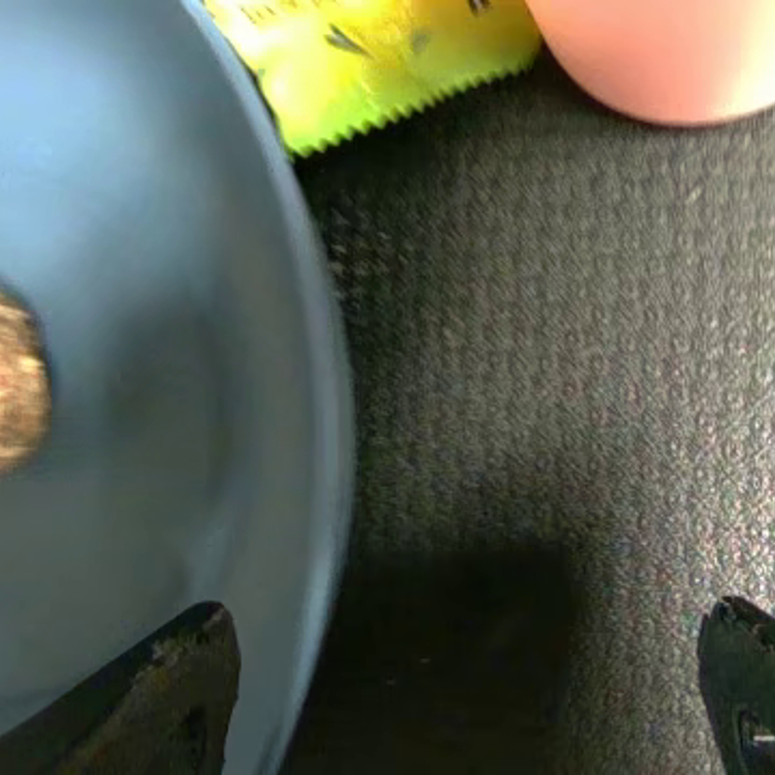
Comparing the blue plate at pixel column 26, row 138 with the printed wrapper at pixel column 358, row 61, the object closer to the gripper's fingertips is the printed wrapper.
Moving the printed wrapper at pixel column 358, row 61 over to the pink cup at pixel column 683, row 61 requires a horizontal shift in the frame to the right.
